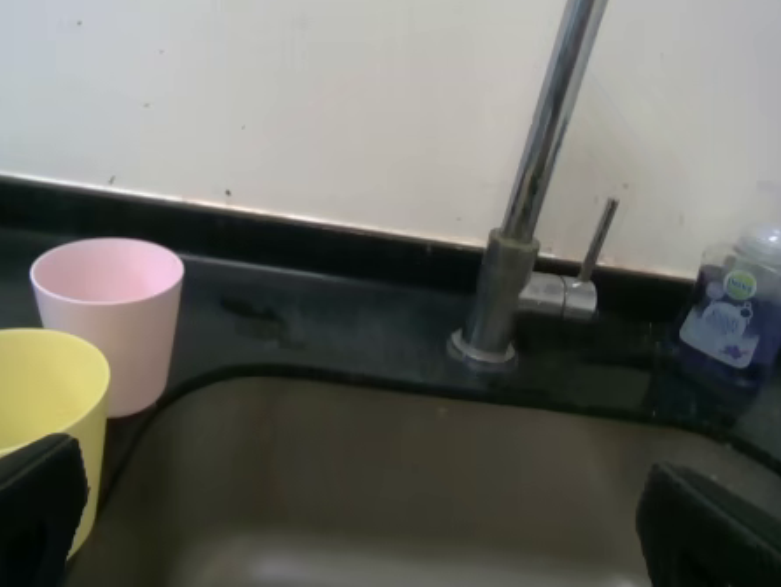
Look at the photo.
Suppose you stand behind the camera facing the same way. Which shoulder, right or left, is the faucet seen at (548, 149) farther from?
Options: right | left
left
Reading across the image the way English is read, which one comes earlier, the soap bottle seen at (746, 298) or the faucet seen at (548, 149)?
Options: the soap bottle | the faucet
the faucet
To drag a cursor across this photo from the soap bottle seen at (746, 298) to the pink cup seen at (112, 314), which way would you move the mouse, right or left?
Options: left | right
left
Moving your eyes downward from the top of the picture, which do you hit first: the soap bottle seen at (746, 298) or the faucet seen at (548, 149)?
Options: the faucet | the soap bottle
the faucet
